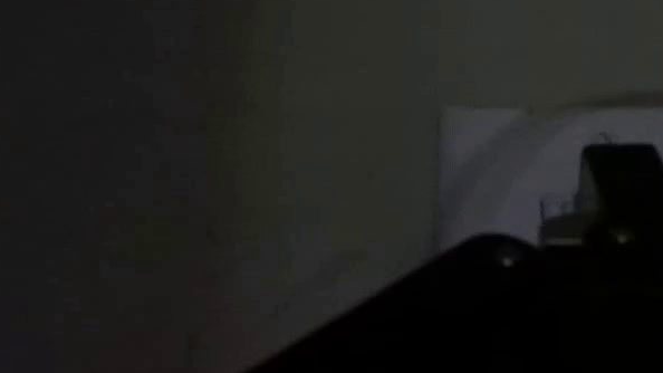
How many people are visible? None
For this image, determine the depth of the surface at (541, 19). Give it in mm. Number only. 237
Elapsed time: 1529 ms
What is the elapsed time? 1529 ms
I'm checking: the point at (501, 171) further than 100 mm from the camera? Yes.
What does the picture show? A very dim, blurry view of a dark silhouetted shape in front of a dull wall, with a paler patch at the right.
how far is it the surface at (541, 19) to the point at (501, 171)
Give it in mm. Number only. 62
